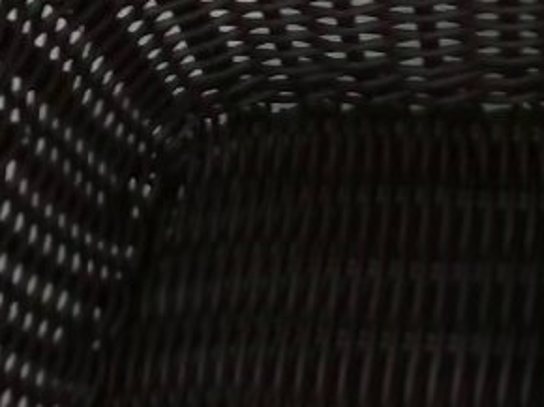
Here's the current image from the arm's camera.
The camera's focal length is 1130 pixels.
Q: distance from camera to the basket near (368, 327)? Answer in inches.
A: 13.5 in
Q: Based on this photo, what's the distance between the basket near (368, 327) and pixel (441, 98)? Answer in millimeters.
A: 80 mm
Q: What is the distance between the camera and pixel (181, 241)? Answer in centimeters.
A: 38.3 cm
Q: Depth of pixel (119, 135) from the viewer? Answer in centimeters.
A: 37.8 cm
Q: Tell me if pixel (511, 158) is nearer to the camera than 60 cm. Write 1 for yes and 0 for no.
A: 1
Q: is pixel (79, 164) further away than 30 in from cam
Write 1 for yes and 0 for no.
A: 0
